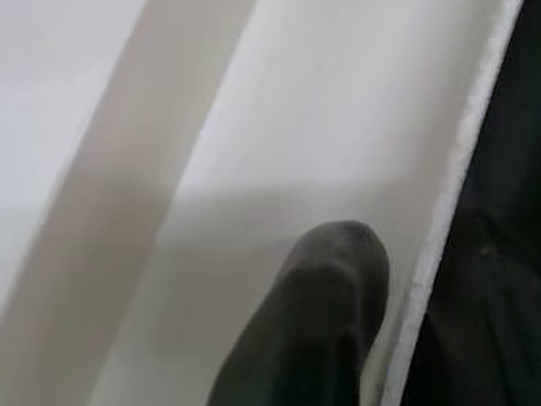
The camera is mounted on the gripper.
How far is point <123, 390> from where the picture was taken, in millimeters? 126
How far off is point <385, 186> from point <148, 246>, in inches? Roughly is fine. 2
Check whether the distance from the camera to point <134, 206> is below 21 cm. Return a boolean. True
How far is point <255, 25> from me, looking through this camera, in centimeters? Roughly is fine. 15
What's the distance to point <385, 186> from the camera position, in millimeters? 116
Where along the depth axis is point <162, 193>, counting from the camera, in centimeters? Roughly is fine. 14
